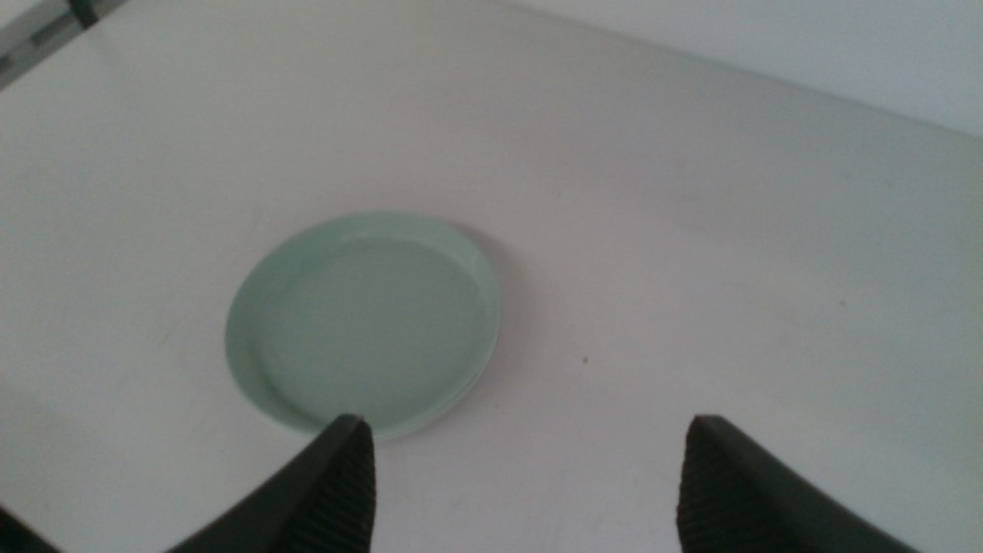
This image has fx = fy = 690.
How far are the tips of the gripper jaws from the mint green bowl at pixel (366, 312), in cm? Roughly 39 centimeters.
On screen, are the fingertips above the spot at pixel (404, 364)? No.
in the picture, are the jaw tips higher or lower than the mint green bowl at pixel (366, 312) Lower.
